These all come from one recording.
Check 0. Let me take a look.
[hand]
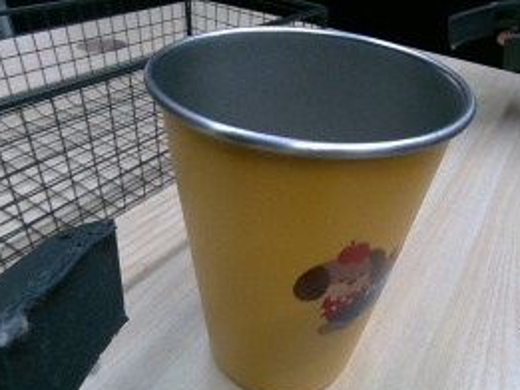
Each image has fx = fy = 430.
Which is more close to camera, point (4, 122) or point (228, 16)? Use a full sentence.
Measured from the camera, the closer of point (4, 122) and point (228, 16) is point (4, 122).

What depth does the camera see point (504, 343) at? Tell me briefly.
The distance from the camera to point (504, 343) is 17.8 centimetres.

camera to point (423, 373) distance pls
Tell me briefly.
Measured from the camera, point (423, 373) is 16.7 centimetres away.

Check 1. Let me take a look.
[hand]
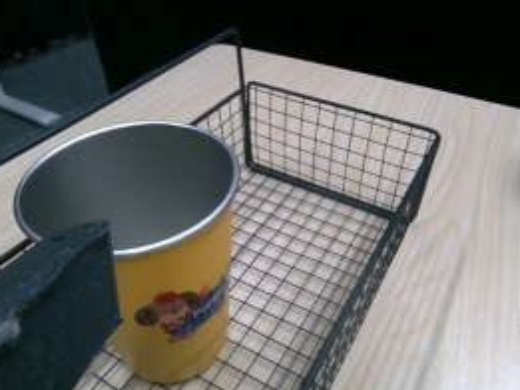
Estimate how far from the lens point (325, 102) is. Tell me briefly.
Point (325, 102) appears at a camera distance of 30.0 centimetres.

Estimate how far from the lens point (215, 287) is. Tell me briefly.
From the lens, point (215, 287) is about 18.8 centimetres away.

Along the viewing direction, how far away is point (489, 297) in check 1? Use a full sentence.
The distance from the camera to point (489, 297) in check 1 is 26.3 centimetres.

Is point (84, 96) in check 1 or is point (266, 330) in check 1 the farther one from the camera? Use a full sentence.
Between point (84, 96) in check 1 and point (266, 330) in check 1, the object deeper in the scene is point (84, 96) in check 1.

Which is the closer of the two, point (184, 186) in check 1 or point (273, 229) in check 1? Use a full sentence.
Weighing point (184, 186) in check 1 against point (273, 229) in check 1 for camera distance, the nearer is point (184, 186) in check 1.

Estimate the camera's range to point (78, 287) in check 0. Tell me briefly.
The depth at point (78, 287) in check 0 is 7.3 centimetres.

